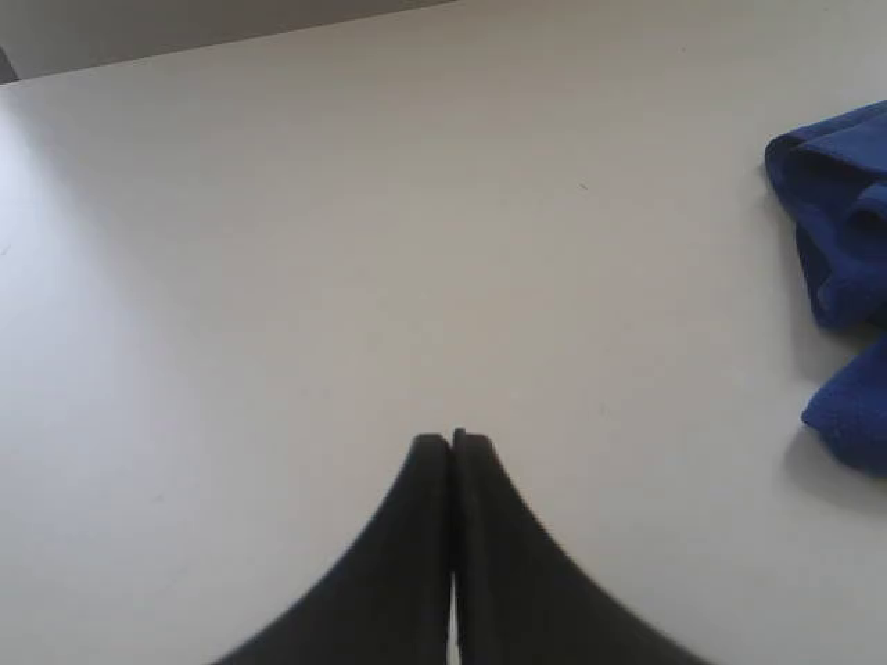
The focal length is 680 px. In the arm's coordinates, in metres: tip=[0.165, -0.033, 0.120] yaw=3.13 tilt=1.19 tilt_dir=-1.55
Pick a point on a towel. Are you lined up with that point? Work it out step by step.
Towel: at (846, 276)
Going straight down, the gripper lands: below the picture
Gap right in the picture ~ 0.156 m
Gap up in the picture ~ 0.146 m
Picture right, in the arm's axes = (cos(yaw), sin(yaw)) = (cos(3.13), sin(3.13)) = (-1.000, 0.012)
Picture up, in the arm's axes = (-sin(yaw), cos(yaw)) = (-0.012, -1.000)
Move = gap right * picture right + gap up * picture up = 0.156 * (-1.000, 0.012) + 0.146 * (-0.012, -1.000) = (-0.158, -0.144) m
Target = tip + move = (0.165, -0.033) + (-0.158, -0.144) = (0.007, -0.177) m
Distance to move = sqrt((-0.158)**2 + (-0.144)**2) = 0.214 m
Lined up (within 0.02 m)? 0.214 >= 0.02, so no
